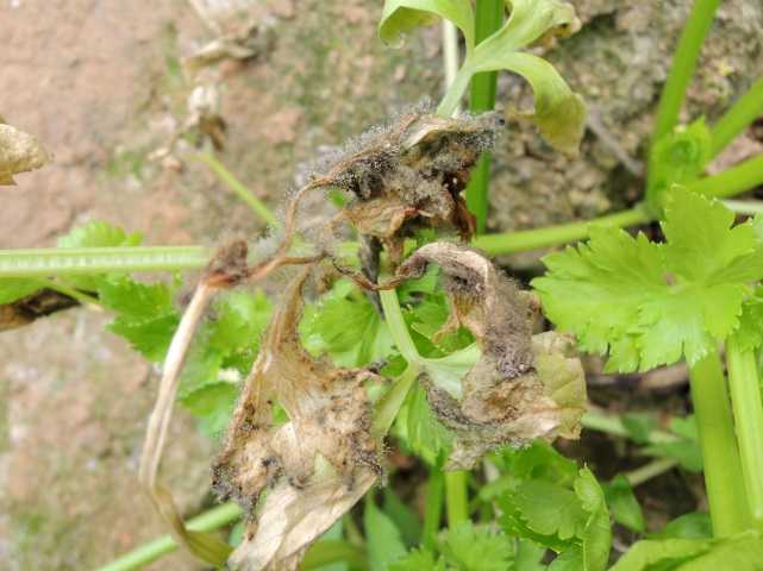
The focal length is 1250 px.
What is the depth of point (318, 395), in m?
0.239
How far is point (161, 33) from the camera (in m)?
0.395
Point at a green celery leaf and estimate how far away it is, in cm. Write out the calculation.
Location: (602, 292)
Endpoints: (596, 352), (610, 227)
Size in pixels = sqrt((610 - 596)**2 + (352 - 227)**2) = 126 px
Physical size ~ 2.7 cm
Depth = focal length * physical size / size in pixels = 1250 * 2.7 / 126 = 26.8 cm
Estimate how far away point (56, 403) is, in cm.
38.2
